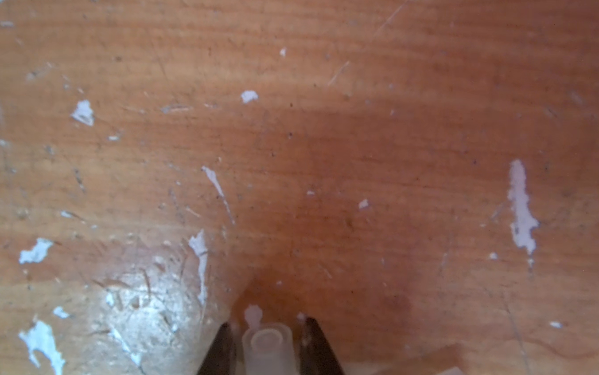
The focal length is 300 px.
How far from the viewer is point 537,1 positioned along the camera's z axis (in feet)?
0.302

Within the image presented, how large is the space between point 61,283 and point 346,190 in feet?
0.313

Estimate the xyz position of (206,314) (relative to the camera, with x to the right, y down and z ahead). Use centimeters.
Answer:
(-3.1, 3.8, 9.7)

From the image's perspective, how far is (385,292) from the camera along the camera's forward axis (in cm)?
10.2

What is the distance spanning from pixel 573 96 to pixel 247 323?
0.120 metres

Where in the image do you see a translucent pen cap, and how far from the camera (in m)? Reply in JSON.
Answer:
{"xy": [270, 367], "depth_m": 0.097}

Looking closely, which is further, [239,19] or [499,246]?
[499,246]

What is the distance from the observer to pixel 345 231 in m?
0.098

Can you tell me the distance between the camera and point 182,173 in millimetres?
89

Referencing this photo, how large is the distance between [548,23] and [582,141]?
0.117ft

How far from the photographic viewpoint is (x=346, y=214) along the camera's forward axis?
97mm

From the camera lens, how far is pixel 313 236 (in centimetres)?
9.7

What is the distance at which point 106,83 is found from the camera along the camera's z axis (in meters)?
0.082

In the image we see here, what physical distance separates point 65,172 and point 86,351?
56mm

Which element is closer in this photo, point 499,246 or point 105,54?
point 105,54

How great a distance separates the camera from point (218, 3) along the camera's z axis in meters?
0.082

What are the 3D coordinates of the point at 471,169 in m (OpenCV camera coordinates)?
(0.053, -0.006, 0.098)
